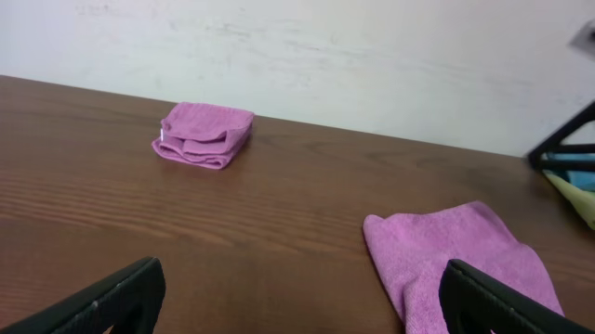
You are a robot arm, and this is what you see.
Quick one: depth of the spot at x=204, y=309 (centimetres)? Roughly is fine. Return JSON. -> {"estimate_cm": 26}
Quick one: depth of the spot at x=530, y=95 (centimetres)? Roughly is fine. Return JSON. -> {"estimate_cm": 61}
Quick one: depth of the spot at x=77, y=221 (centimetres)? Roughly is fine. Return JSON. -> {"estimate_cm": 31}
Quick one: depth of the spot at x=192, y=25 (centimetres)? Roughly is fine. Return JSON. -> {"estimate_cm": 56}
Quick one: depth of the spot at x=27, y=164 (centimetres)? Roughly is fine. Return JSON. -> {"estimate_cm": 37}
